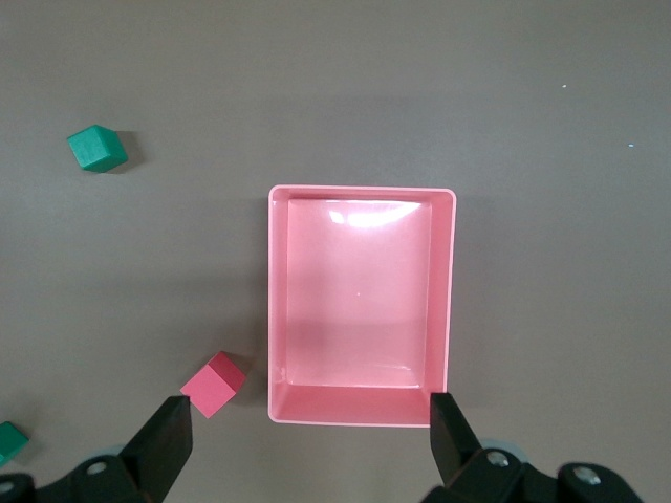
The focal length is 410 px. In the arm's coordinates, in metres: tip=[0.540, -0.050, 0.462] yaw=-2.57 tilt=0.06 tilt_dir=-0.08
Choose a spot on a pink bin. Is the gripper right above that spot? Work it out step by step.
Pink bin: pixel (361, 412)
Where the gripper would land: (342, 267)
Error right in the picture ≈ 0.027 m
Error up in the picture ≈ -0.199 m
Picture right, in the arm's axes = (cos(yaw), sin(yaw)) = (cos(-2.57), sin(-2.57)) = (-0.841, -0.541)
Picture up, in the arm's axes = (-sin(yaw), cos(yaw)) = (0.541, -0.841)
Move = error right × picture right + error up × picture up = 0.027 × (-0.841, -0.541) + (-0.199) × (0.541, -0.841) = (-0.130, 0.153) m
Goal = tip + move = (0.540, -0.050) + (-0.130, 0.153) = (0.410, 0.103) m
Distance to move = √((-0.130)² + 0.153²) = 0.201 m
Lined up (within 0.02 m)? 0.201 ≥ 0.02, so no
